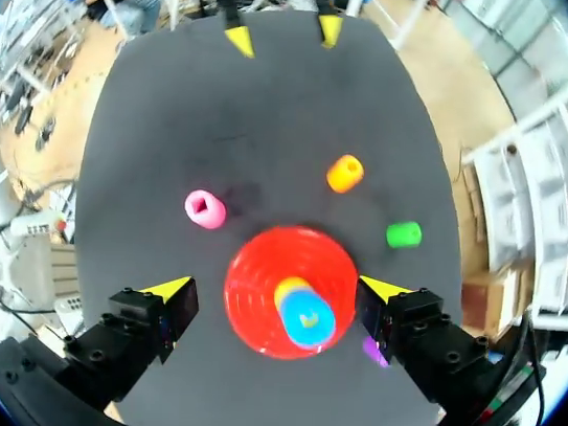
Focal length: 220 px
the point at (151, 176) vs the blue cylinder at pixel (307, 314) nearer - the blue cylinder at pixel (307, 314)
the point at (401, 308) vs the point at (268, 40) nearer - the point at (401, 308)
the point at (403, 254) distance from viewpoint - 28.9 cm
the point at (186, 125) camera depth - 29.9 cm
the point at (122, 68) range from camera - 31.3 cm
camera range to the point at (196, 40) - 32.8 cm
